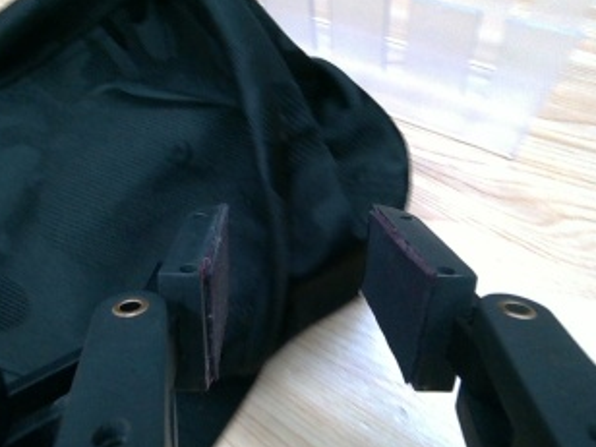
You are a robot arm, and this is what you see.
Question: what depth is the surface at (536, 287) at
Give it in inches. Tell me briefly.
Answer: The camera sees the surface at (536, 287) at a depth of 7.3 inches.

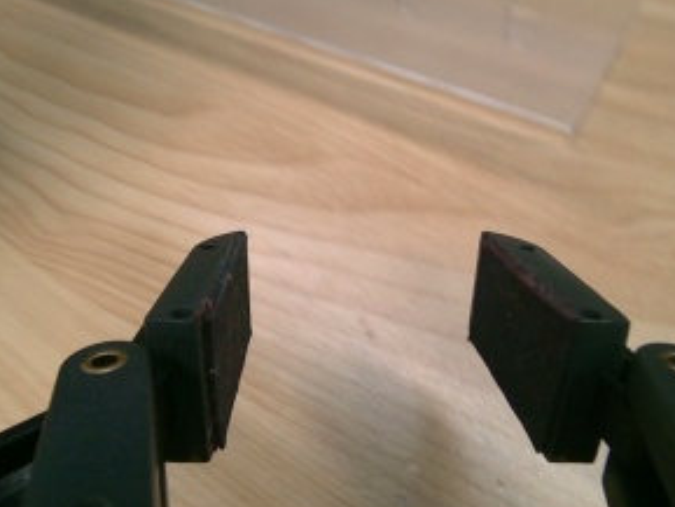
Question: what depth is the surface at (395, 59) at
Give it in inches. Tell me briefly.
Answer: The camera sees the surface at (395, 59) at a depth of 8.4 inches.

